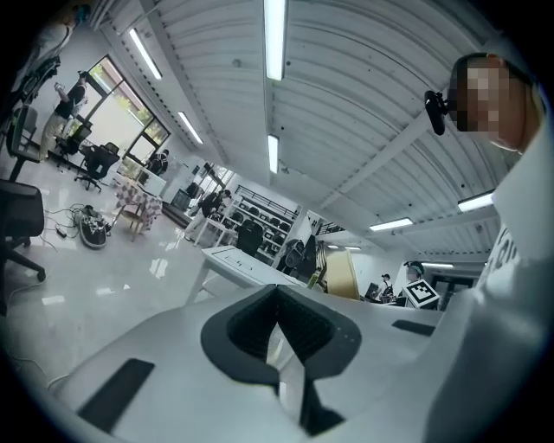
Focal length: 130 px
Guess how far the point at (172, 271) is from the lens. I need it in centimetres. 142.5 centimetres
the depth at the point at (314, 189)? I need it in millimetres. 3692 millimetres
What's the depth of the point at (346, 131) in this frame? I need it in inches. 63.3 inches
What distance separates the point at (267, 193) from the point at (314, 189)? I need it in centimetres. 187.8 centimetres
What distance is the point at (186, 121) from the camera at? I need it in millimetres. 2432 millimetres
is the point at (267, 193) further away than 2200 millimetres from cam Yes
